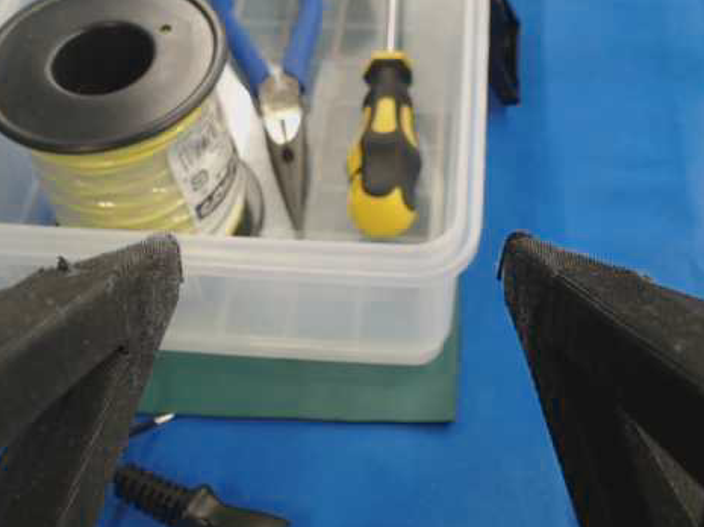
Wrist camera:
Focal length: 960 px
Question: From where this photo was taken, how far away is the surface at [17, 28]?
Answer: roughly 31.9 centimetres

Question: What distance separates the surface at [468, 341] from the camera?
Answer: roughly 35.2 centimetres

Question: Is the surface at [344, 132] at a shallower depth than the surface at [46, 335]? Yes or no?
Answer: no

